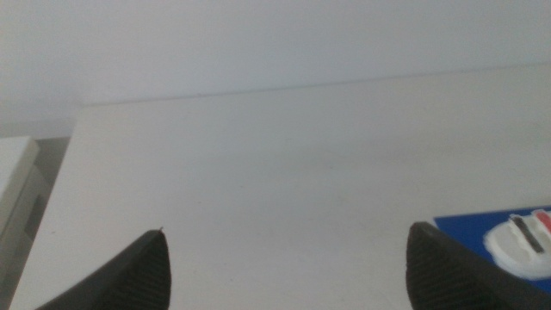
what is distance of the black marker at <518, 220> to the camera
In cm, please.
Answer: roughly 37.9 cm
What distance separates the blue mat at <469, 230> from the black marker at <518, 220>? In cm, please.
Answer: roughly 4.6 cm
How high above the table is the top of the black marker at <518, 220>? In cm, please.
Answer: roughly 3.3 cm
